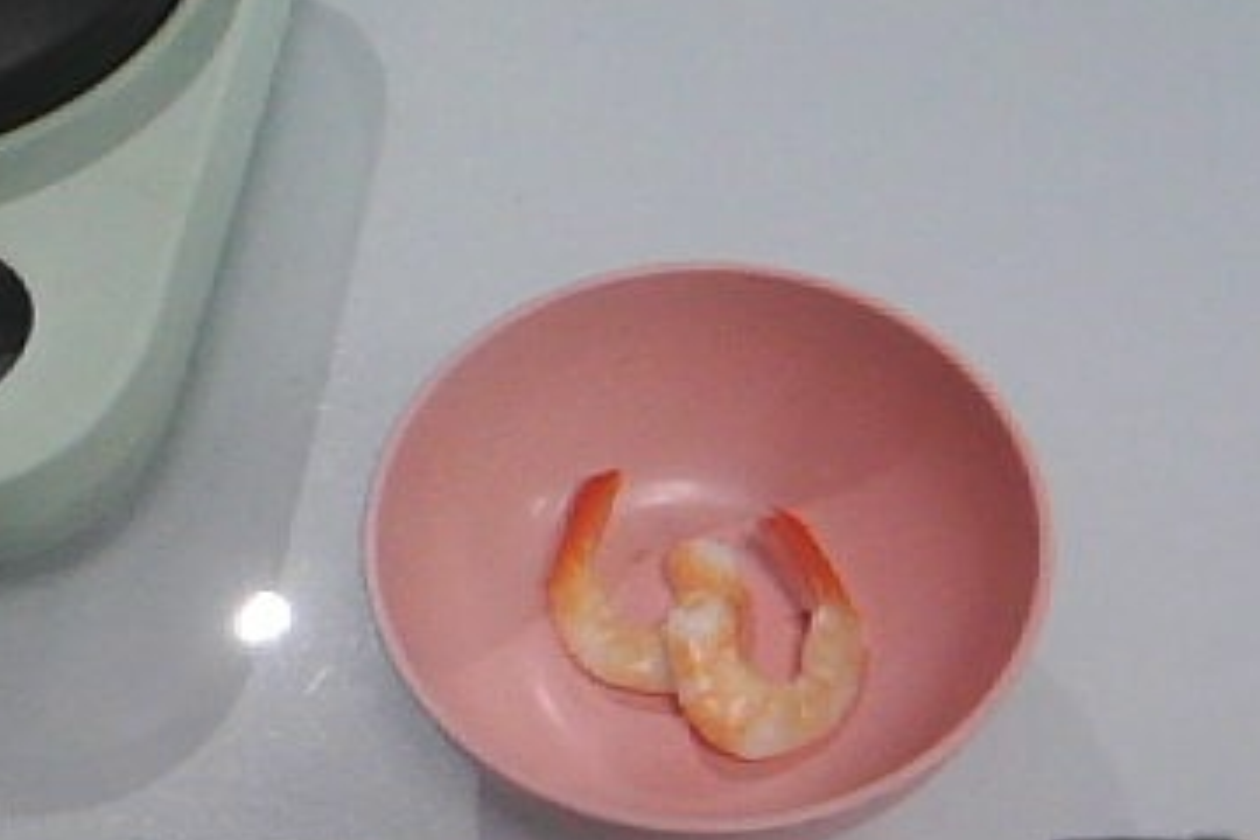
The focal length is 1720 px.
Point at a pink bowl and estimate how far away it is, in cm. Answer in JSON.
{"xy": [743, 393], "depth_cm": 39.1}
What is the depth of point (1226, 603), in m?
0.40
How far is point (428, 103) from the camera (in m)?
0.49
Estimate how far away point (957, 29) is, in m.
0.51
